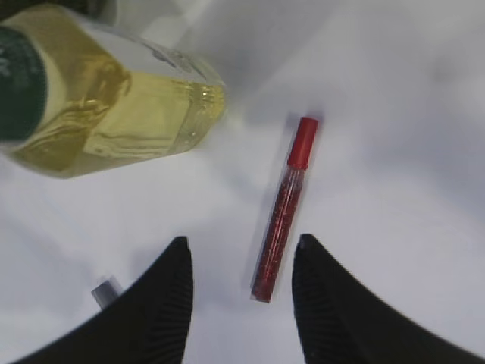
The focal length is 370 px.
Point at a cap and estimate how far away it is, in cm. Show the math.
Position in the image: (298, 158)
Edge pixels: (296, 169), (309, 117)
Span in the image = √((309 - 296)² + (169 - 117)²) = 54 px
Real span ≈ 3.4 cm
Depth = focal length · real span / span in the image = 370 · 3.4 / 54 = 23.3 cm
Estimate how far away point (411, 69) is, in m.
0.224
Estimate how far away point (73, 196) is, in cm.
30.7
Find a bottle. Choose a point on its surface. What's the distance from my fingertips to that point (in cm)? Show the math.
Where the fingertips would meet: at (240, 245), depth ≈ 12.1 cm
Bottle: at (96, 98), depth ≈ 14.1 cm
Forward = object depth - fingertip depth = 14.1 - 12.1 = 2.0 cm
Right of the fingertips ≈ -5.5 cm
Down from the fingertips ≈ -5.2 cm
Total distance = √(forward² + right² + down²) = √(2.0² + (-5.5)² + (-5.2)²) = 7.8 cm
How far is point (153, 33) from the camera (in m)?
0.271
